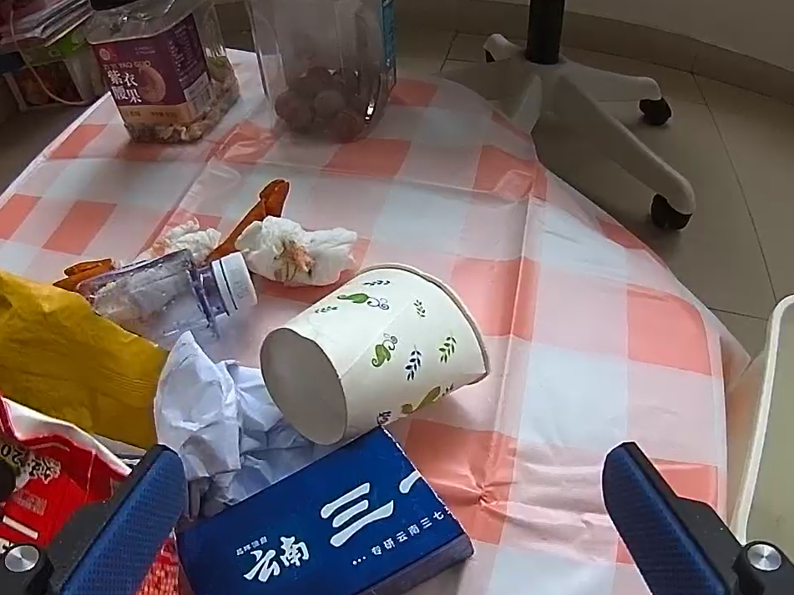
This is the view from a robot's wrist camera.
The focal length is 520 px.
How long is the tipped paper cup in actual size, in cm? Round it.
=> 9
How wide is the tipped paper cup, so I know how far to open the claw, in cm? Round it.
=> 6
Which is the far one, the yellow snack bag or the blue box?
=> yellow snack bag
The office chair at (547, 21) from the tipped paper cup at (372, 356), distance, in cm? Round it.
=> 64
